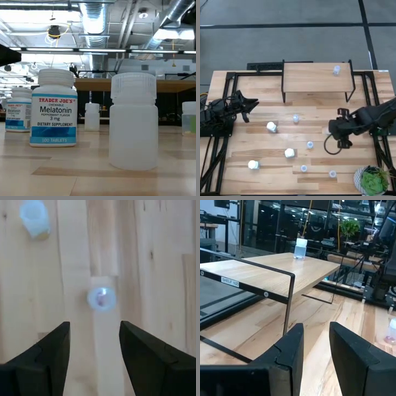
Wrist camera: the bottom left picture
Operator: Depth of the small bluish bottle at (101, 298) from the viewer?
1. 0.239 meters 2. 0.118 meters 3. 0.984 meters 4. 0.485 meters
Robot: 1
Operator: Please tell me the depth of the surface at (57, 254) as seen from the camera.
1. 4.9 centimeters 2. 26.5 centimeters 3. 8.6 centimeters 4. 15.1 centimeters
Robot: 2
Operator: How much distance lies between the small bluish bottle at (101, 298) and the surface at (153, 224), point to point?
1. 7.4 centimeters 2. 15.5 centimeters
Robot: 2
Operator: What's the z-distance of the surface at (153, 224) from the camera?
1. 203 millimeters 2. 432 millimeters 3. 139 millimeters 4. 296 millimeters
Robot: 4
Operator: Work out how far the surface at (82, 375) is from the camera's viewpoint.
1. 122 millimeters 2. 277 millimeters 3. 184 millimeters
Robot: 2
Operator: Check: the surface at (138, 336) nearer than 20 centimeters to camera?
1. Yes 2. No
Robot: 1
